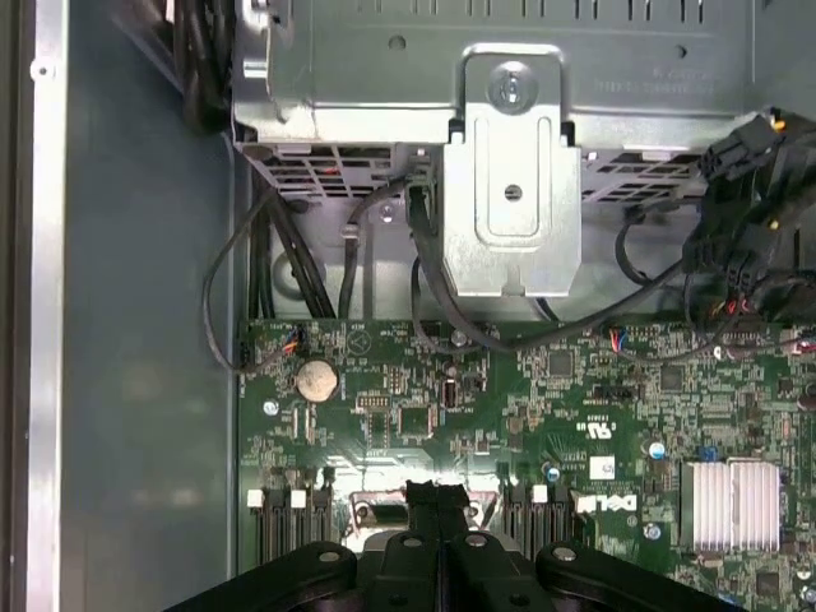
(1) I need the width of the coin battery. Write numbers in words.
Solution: twenty millimetres
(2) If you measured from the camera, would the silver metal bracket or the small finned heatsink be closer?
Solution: the silver metal bracket
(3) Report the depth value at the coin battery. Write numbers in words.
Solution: two hundred forty-nine millimetres
